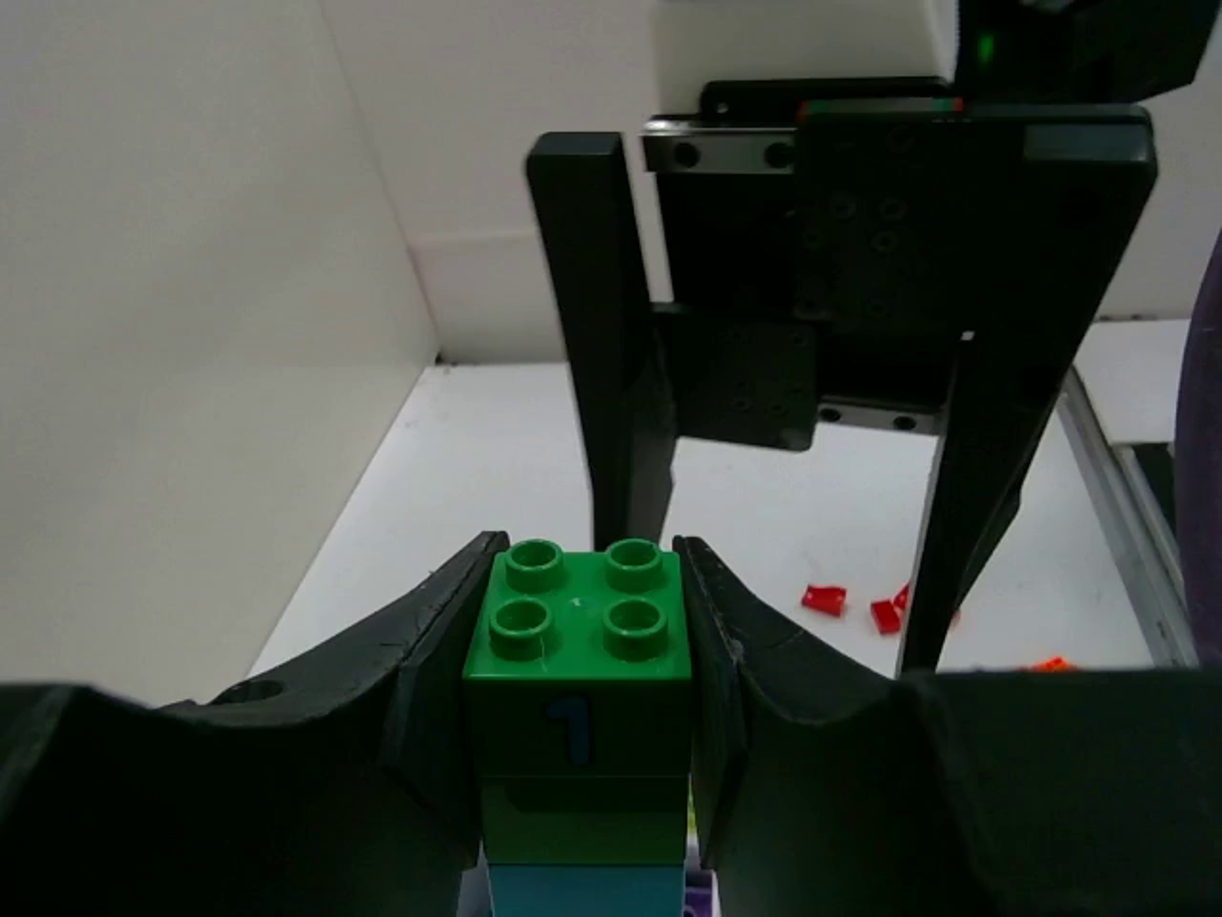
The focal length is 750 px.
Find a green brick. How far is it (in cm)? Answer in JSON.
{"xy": [579, 663], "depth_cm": 10.2}
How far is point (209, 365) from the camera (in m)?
0.578
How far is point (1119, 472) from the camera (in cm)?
64.6
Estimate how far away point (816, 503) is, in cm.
67.4
